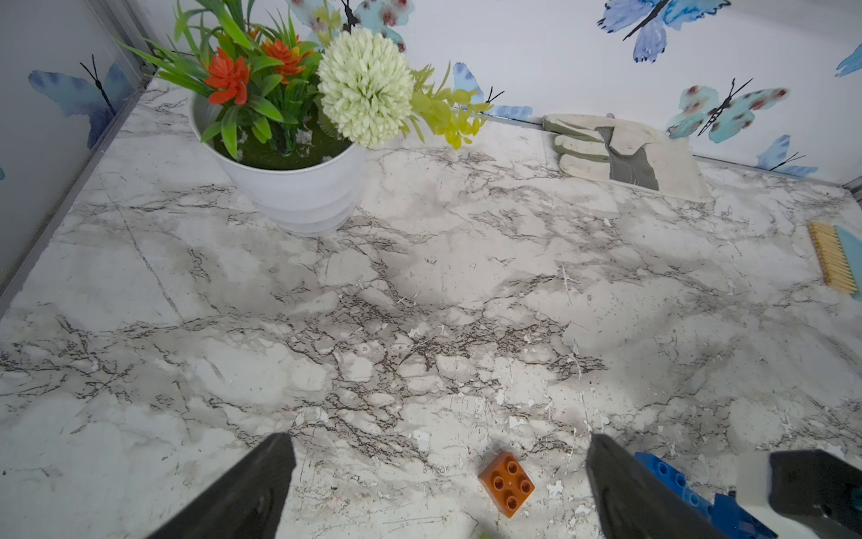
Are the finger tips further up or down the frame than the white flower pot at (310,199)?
The finger tips are further down in the frame.
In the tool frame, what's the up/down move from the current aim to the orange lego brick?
16.4 centimeters down.
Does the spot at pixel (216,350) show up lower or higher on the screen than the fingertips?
In the picture, the spot at pixel (216,350) appears higher than the fingertips.
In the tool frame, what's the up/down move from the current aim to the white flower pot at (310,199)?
2.9 centimeters up.
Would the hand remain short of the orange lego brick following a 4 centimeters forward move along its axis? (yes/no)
yes
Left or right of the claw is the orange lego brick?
It's right for the orange lego brick.
